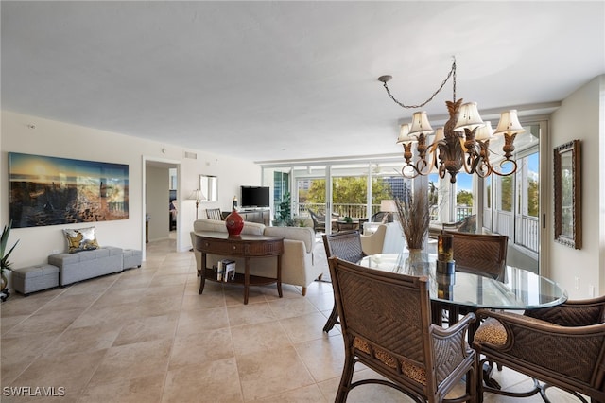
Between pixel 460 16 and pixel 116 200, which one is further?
pixel 116 200

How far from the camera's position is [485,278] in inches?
80.7

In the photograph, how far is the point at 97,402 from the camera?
1734 mm

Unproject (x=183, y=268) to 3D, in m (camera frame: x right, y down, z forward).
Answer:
(-2.15, 1.21, 4.95)

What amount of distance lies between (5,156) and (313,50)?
4285 mm

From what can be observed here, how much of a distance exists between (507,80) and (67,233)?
19.5 feet

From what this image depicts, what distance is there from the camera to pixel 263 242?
333 centimetres

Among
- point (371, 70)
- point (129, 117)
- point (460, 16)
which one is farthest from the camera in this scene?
point (129, 117)

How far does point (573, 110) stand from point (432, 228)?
3030 millimetres

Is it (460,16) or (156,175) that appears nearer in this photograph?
(460,16)

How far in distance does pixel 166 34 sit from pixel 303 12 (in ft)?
3.21

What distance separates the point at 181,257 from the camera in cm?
579

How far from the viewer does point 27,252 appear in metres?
3.77

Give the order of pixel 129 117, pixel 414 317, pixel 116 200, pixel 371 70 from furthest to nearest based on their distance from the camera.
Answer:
1. pixel 116 200
2. pixel 129 117
3. pixel 371 70
4. pixel 414 317

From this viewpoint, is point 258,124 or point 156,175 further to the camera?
point 156,175

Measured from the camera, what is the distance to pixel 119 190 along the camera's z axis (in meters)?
4.90

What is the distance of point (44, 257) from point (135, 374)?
319 centimetres

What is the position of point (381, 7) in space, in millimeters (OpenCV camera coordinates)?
(461, -1135, 1599)

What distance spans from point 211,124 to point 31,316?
3158 mm

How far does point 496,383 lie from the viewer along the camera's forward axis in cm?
191

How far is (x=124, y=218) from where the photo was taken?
16.4 ft

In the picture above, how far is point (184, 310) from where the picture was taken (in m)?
3.12

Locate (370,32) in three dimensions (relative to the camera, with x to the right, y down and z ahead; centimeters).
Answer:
(46, -114, 185)
